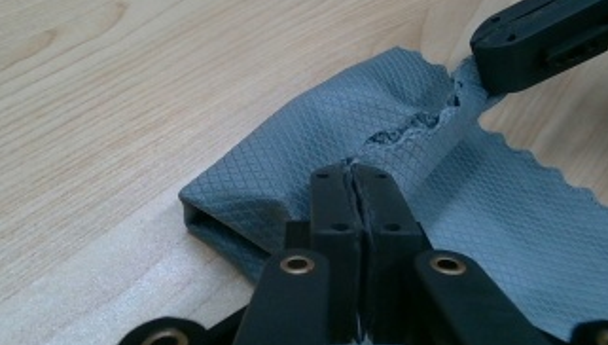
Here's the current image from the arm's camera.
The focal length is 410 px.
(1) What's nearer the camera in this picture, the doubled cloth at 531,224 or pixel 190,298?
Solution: Pixel 190,298
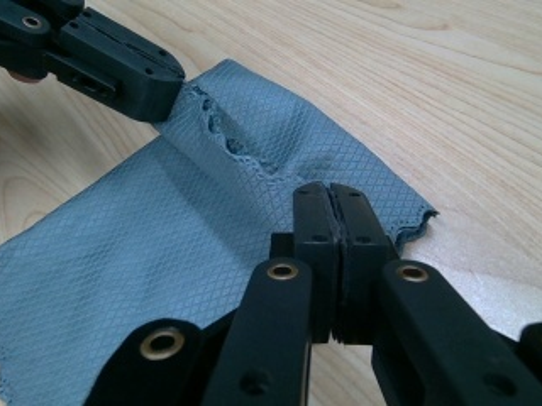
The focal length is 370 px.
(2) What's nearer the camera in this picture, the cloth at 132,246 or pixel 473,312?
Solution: Pixel 473,312
